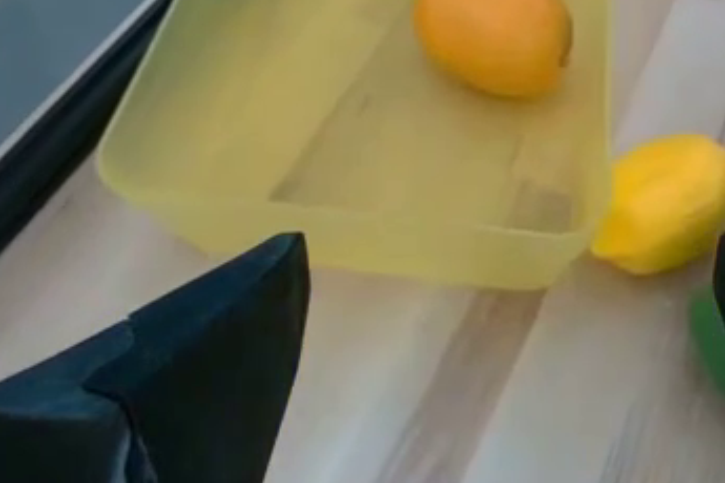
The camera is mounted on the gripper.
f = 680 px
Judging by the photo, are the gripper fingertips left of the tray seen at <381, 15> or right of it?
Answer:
right
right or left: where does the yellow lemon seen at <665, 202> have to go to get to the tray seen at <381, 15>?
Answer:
left
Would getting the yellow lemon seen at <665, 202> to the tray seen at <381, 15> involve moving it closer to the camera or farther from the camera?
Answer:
farther
